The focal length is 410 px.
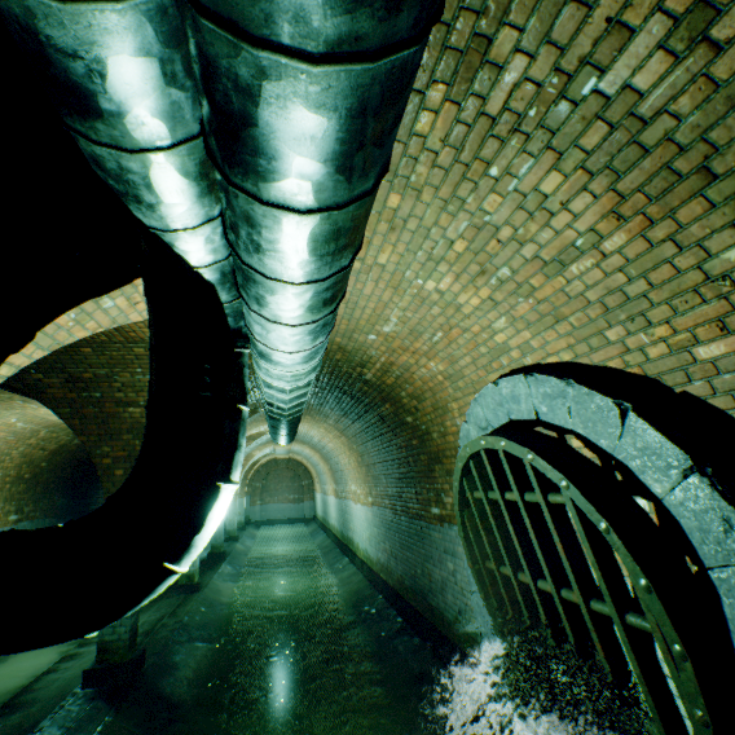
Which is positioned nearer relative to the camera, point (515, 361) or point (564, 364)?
point (564, 364)

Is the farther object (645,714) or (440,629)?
(440,629)

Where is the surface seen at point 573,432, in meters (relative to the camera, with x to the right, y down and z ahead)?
(1.44, 0.46, 2.97)

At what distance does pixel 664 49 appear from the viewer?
157 centimetres

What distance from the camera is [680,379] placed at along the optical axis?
2.41m

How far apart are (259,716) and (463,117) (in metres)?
7.23

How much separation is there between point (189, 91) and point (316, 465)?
2271 centimetres

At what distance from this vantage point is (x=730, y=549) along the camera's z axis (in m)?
2.06

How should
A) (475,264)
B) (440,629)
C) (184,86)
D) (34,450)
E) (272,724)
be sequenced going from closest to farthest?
(184,86) → (475,264) → (272,724) → (440,629) → (34,450)

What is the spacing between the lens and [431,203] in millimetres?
2702

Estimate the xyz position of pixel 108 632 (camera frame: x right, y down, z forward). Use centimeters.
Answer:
(-372, 379, 580)

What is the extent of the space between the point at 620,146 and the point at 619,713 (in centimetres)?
351

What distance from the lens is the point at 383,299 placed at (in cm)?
407

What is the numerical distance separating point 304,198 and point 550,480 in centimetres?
272

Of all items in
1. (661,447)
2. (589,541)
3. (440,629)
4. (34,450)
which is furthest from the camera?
(34,450)

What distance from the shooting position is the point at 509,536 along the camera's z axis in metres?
3.81

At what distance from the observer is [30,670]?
7265 mm

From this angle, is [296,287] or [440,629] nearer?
[296,287]

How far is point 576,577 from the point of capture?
2.91 metres

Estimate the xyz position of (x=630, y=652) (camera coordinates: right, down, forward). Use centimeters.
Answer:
(158, 172, 257)

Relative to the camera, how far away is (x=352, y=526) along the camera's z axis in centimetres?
1422

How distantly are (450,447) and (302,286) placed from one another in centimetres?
429

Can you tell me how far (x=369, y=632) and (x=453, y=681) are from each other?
9.73 ft
